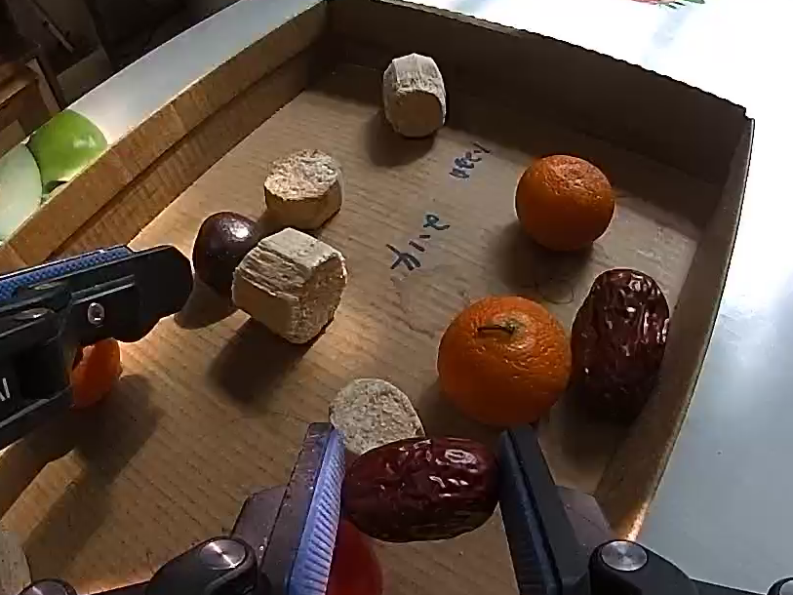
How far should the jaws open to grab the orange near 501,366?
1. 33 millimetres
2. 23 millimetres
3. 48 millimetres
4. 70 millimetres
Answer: 1.
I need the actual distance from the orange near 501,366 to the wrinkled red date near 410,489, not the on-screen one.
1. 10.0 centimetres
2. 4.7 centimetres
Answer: 2.
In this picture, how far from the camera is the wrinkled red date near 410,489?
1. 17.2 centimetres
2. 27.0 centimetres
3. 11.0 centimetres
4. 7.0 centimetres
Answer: 3.
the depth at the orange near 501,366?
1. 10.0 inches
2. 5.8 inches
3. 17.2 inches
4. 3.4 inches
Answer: 2.
